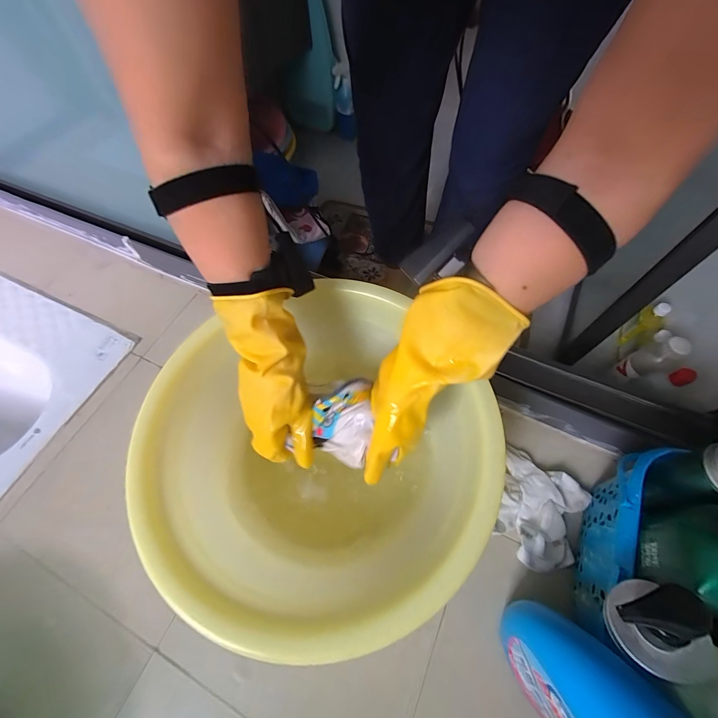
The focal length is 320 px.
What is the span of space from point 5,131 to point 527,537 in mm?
1335

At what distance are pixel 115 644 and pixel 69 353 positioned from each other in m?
0.461

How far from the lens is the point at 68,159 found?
2.744ft

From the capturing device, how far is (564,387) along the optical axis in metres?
0.630

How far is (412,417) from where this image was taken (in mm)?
300

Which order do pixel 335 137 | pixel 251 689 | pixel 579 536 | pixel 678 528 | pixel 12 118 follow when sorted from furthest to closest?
1. pixel 335 137
2. pixel 12 118
3. pixel 579 536
4. pixel 251 689
5. pixel 678 528

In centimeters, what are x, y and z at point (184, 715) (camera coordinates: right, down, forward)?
(-19.7, 40.2, 37.1)

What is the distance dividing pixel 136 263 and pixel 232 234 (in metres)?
0.557

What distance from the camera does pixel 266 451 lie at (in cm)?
38.0

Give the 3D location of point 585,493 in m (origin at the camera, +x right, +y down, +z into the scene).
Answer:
(0.311, 0.184, 0.447)

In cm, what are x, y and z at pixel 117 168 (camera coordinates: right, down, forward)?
(-69.4, -55.1, 92.2)

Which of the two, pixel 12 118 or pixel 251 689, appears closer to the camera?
pixel 251 689

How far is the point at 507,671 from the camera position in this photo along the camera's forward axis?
14.38 inches

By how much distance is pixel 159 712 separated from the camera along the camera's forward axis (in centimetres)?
37.0

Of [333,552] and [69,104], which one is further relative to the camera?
[69,104]

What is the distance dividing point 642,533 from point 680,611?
3.99 inches

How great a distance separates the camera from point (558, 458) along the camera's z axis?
0.485 meters

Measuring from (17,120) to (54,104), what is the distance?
0.300 feet

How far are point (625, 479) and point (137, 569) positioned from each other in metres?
0.628

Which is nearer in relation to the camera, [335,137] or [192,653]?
[192,653]

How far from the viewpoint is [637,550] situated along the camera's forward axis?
12.24 inches

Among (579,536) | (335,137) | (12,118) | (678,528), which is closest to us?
(678,528)

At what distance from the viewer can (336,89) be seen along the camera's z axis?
1092mm
